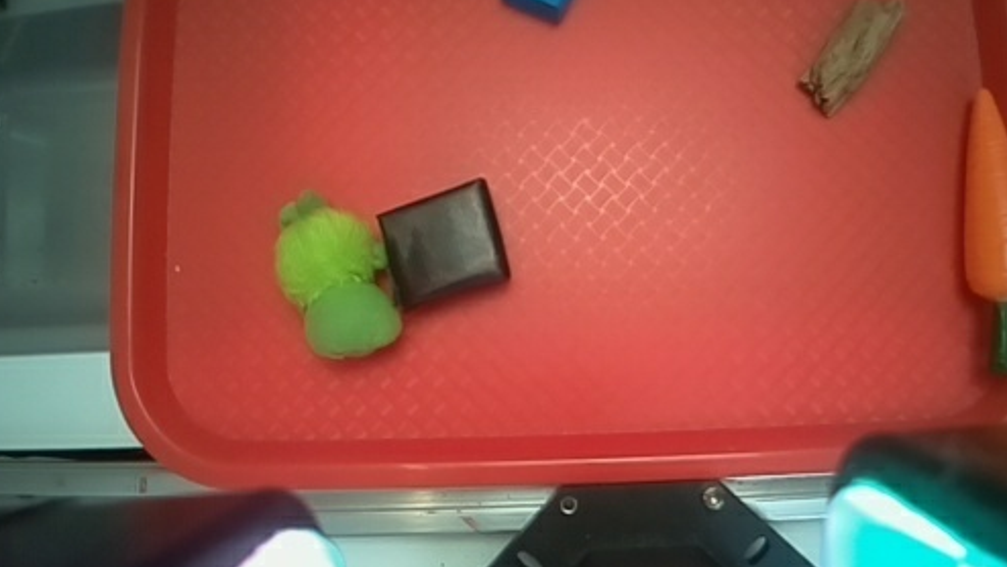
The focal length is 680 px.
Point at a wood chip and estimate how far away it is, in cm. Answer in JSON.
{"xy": [855, 54], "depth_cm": 31.1}
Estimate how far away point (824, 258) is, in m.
0.313
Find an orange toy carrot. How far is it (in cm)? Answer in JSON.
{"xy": [995, 207], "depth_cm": 29.4}
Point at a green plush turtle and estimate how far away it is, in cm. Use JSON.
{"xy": [329, 276], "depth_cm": 28.5}
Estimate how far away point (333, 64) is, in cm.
31.5
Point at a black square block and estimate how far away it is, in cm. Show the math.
Position in the image: (445, 239)
Endpoints: (387, 261), (498, 228)
Apparent size = √((498 - 387)² + (261 - 228)²) = 116 px
Real size ≈ 5.1 cm
Distance = focal length × real size / apparent size = 680 × 5.1 / 116 = 29.9 cm
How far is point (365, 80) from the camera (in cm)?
31.4
